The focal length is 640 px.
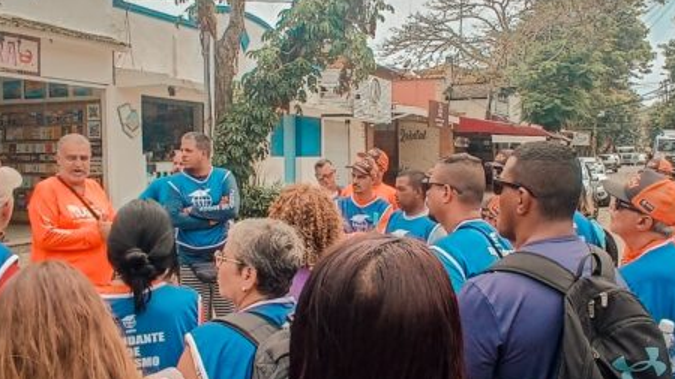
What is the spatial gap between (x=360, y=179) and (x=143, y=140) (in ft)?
22.7

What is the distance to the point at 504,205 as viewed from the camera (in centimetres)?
224

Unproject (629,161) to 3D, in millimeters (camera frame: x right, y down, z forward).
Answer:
(20262, -1940, 44328)

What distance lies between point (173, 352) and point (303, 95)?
7987 millimetres

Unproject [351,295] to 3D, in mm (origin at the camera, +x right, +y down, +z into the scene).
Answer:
(23, 168, 1010)

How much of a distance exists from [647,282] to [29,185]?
40.0 feet

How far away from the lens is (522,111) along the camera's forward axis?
24.4 metres

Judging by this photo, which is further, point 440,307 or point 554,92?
point 554,92

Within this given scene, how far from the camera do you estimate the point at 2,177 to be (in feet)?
10.3

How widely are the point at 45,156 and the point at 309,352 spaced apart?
486 inches

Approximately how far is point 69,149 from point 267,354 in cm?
334

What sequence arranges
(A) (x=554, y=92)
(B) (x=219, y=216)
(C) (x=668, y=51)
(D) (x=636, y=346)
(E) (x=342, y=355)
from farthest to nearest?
(C) (x=668, y=51)
(A) (x=554, y=92)
(B) (x=219, y=216)
(D) (x=636, y=346)
(E) (x=342, y=355)

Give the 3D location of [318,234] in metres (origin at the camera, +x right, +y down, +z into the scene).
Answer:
(-0.08, 0.20, 2.77)

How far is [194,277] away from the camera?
5.70 metres

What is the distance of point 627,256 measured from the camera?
3692 millimetres

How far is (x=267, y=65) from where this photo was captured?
9.87 m

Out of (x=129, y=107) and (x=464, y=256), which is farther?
(x=129, y=107)

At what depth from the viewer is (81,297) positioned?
1504mm

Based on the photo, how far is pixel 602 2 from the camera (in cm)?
2700

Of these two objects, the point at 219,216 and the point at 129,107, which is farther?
the point at 129,107

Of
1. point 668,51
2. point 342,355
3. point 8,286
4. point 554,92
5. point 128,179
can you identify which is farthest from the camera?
point 668,51

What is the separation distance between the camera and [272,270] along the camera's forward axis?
2137 millimetres

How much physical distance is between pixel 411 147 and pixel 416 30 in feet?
26.9
